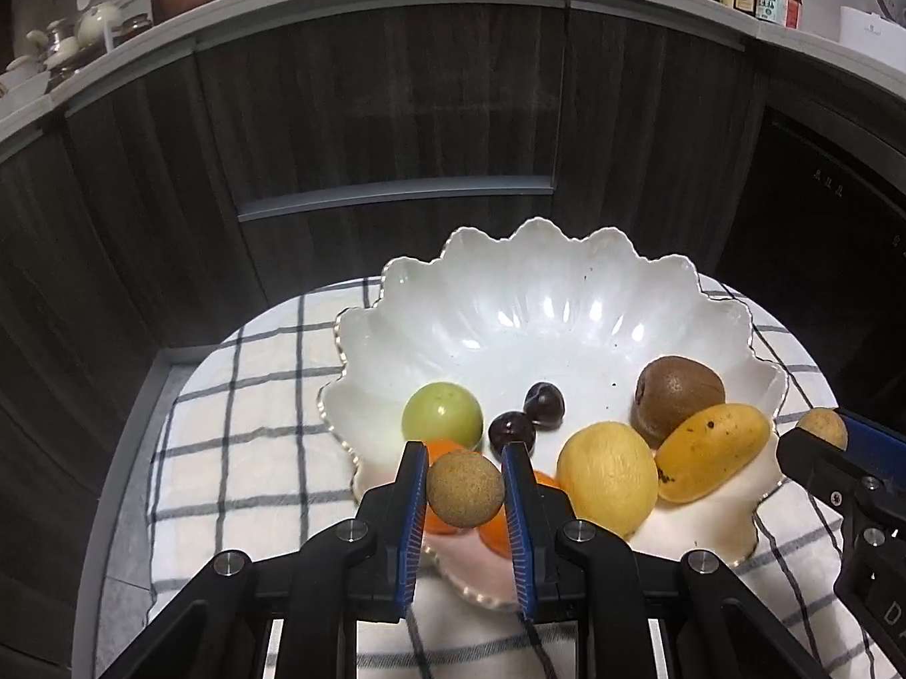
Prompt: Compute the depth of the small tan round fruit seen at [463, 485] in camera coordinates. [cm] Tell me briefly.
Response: Maybe 10.5 cm.

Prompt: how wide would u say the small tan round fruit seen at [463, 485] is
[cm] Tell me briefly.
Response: About 2.3 cm across.

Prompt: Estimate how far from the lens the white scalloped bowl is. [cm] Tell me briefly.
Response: Depth: 32.3 cm.

